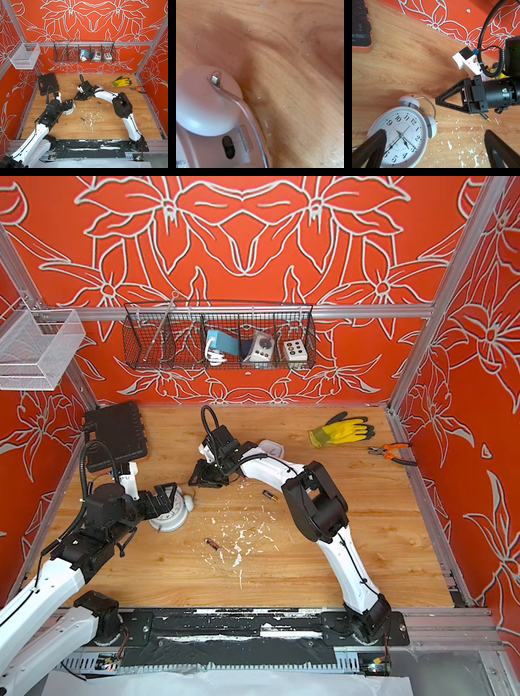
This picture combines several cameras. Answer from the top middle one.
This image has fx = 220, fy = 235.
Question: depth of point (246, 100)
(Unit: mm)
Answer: Approx. 174 millimeters.

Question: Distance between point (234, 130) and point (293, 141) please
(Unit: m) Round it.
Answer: Approx. 0.04 meters.

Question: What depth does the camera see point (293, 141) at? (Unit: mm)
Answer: Approx. 151 millimeters.

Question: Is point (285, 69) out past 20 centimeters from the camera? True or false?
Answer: False.

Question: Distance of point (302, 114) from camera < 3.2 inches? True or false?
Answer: False.

